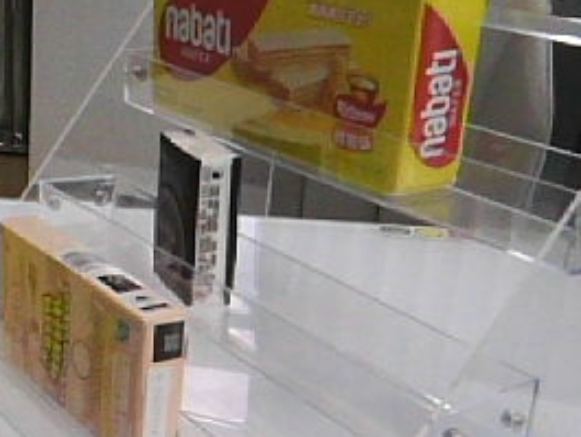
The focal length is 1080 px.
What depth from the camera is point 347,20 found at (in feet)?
1.57

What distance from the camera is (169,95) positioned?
0.59 m

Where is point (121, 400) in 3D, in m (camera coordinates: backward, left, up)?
(-0.487, 0.077, -0.083)

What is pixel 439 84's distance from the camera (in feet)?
1.53

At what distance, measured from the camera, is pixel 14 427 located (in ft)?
1.76

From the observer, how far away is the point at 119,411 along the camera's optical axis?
49.0 centimetres

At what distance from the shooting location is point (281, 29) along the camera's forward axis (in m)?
0.51

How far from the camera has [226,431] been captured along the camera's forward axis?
1.836 feet

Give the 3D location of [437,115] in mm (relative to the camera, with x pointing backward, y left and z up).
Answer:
(-472, -61, 43)

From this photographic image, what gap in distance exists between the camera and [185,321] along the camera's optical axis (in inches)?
18.77

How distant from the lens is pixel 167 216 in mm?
522
